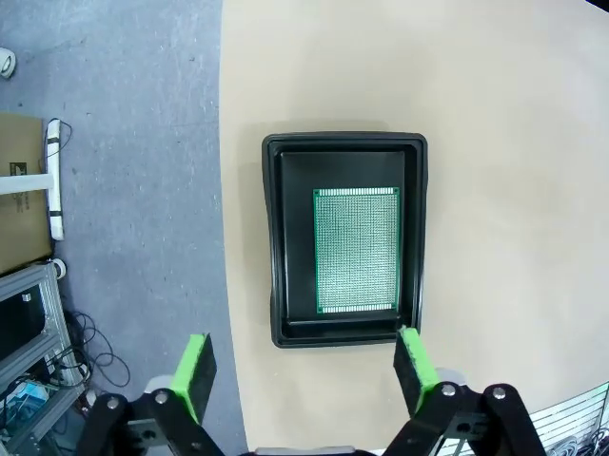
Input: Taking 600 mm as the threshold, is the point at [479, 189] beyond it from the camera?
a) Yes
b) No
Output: b
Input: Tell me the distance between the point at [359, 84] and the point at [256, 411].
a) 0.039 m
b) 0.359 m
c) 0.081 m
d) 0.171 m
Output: b
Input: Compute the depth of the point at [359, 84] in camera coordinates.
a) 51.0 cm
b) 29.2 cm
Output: b
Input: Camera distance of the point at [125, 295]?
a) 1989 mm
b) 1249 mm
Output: b
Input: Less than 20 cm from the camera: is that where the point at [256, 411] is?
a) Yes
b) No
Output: b
